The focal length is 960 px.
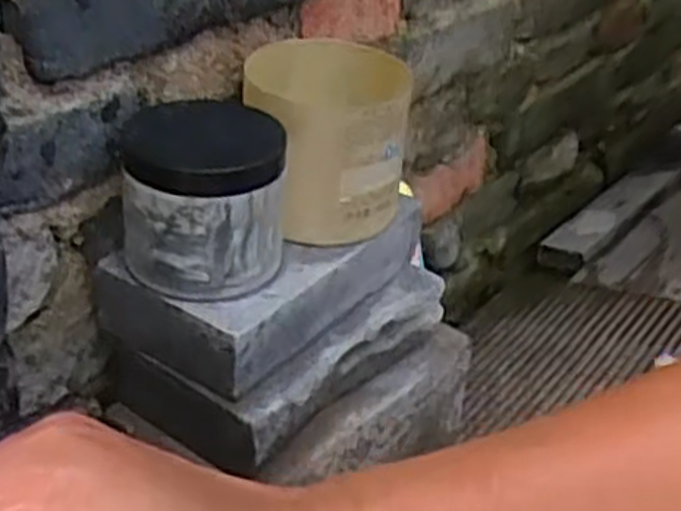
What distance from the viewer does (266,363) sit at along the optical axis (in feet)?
1.787

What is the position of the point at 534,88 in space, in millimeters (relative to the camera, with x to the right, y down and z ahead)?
(191, -164, 942)

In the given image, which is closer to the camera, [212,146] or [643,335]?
[212,146]

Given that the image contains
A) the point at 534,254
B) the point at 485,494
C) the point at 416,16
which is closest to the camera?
the point at 485,494

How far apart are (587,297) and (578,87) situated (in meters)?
0.237

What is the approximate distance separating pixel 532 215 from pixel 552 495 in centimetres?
80.5

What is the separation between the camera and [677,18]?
46.49 inches

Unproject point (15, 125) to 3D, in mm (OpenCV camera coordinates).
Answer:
(-169, -67, 496)

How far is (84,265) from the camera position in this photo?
56.4cm

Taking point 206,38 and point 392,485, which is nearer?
point 392,485

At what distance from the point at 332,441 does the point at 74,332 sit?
17.0 cm

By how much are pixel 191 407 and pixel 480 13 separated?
44.7cm

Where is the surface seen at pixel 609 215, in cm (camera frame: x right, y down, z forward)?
(30.8, -4.6, 109.5)

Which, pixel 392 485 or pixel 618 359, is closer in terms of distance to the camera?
pixel 392 485

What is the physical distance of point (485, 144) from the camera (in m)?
0.912

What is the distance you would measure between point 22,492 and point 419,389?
46.1cm

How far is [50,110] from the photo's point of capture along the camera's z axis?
510 mm

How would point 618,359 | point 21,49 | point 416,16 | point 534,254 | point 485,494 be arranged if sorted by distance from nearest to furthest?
point 485,494 < point 21,49 < point 416,16 < point 618,359 < point 534,254

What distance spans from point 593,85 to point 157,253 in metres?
0.679

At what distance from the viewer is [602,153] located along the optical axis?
1.137 m

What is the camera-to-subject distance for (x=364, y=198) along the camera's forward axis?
22.78 inches

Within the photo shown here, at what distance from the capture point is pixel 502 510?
0.246 meters

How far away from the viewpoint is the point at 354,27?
26.82 inches
